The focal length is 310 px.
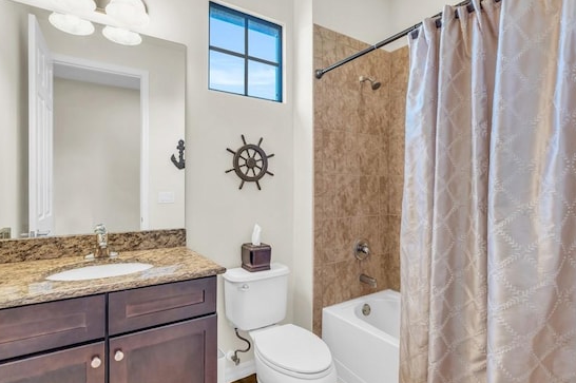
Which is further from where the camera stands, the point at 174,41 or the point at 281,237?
the point at 281,237

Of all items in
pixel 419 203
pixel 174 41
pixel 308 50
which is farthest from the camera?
pixel 308 50

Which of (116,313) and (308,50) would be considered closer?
(116,313)

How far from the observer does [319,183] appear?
6.92 ft

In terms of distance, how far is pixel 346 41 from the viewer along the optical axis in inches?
89.8

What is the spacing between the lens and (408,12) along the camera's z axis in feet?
8.12

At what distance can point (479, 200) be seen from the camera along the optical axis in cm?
117

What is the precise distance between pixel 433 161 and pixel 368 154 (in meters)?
1.12

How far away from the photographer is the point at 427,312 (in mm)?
1290

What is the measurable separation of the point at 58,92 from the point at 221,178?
0.93m

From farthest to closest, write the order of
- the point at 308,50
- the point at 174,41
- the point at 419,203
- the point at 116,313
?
the point at 308,50
the point at 174,41
the point at 419,203
the point at 116,313

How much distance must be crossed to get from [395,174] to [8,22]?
247 cm

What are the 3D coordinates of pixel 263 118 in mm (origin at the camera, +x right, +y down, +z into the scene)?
(-174, -498, 2088)

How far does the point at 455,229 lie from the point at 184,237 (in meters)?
1.36

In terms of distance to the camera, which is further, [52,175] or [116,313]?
[52,175]

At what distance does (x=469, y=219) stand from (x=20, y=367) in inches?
63.4

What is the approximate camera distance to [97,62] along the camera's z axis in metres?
1.52

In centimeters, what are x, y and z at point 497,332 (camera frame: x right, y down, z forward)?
(68, 46, 104)

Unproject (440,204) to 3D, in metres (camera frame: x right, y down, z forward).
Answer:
(0.60, 0.05, 1.24)

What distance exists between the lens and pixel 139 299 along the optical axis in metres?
1.12

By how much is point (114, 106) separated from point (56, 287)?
96 cm

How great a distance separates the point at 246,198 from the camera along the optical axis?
6.65ft

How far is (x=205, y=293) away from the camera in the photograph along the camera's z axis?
1273mm
